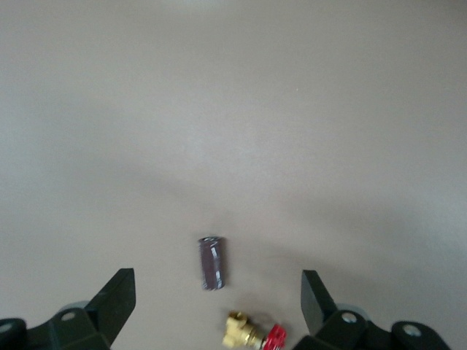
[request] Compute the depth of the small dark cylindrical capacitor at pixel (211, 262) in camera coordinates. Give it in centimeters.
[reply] Looks like 34.8 cm.
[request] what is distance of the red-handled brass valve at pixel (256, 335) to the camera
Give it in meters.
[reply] I'd say 0.336 m.
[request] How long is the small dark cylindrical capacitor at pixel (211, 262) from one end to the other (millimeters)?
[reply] About 66 mm.
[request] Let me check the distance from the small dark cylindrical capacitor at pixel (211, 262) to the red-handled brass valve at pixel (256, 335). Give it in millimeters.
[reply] About 101 mm.
